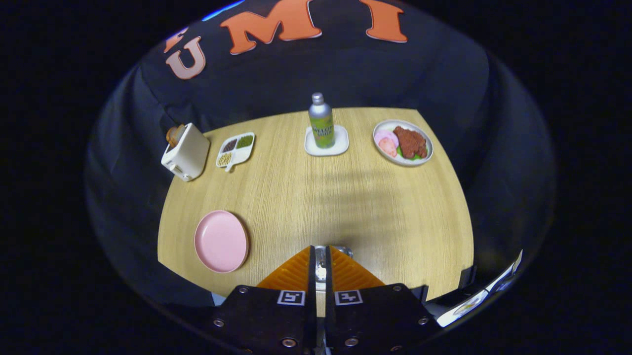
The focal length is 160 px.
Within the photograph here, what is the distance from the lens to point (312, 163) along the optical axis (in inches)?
18.23

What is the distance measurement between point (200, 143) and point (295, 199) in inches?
20.52

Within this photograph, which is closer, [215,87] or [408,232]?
[408,232]

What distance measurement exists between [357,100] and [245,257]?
2.474 feet

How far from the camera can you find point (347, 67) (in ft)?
1.476

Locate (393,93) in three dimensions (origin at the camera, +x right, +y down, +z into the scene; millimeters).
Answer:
(311, -440, 527)

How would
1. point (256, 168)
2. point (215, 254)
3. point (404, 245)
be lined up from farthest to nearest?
point (256, 168), point (215, 254), point (404, 245)

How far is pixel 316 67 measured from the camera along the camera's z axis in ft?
1.509

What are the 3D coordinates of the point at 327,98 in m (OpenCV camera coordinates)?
(0.030, -0.423, 0.602)

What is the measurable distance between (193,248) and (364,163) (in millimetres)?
619

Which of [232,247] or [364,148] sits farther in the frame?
[364,148]

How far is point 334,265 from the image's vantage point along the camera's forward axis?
4.24 inches

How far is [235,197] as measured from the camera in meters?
0.444

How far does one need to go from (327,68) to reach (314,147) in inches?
14.81

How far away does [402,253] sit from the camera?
287 mm

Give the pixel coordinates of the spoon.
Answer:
(320, 262)

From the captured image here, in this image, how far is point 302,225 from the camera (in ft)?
1.206

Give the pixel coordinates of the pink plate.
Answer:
(220, 240)

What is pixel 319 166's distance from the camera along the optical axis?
17.82 inches
